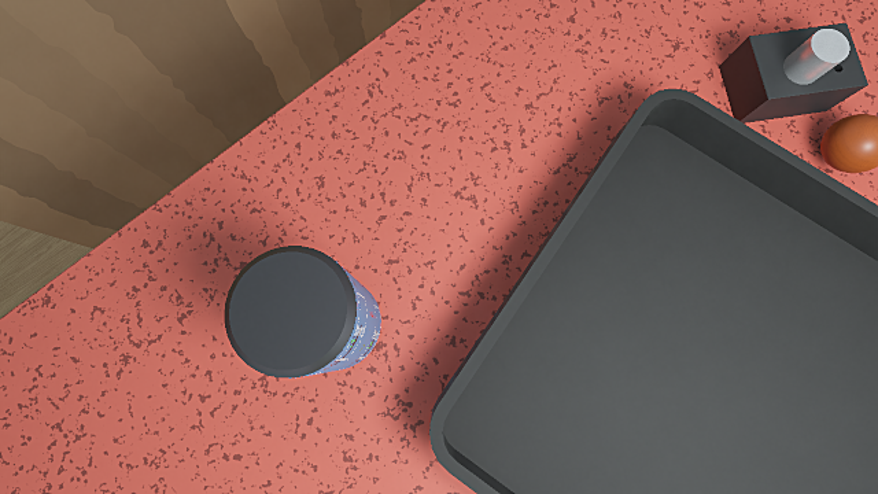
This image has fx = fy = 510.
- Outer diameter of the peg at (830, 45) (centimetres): 2.5
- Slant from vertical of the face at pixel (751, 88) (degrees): 0
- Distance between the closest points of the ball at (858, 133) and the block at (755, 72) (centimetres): 1.5
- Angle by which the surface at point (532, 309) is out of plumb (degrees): 90
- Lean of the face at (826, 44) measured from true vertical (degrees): 90
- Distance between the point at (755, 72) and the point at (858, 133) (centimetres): 8.1
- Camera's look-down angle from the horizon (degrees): 78
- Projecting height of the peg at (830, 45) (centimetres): 2.8
